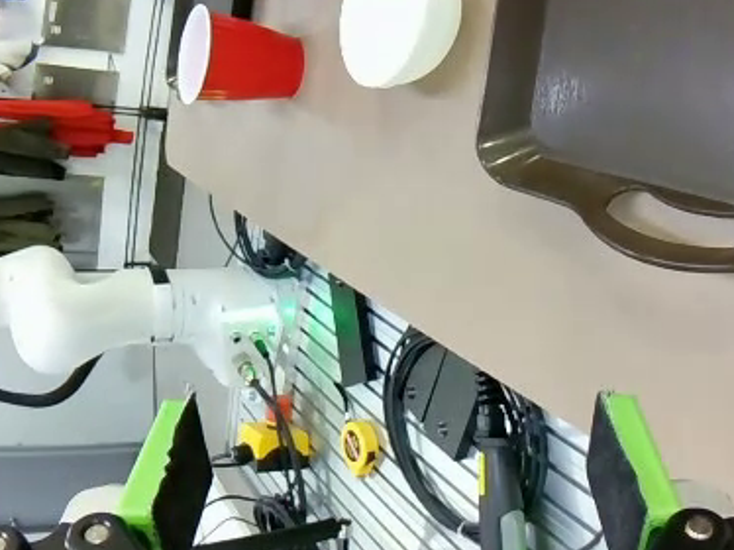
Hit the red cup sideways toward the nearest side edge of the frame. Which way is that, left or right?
left

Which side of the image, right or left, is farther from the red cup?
right

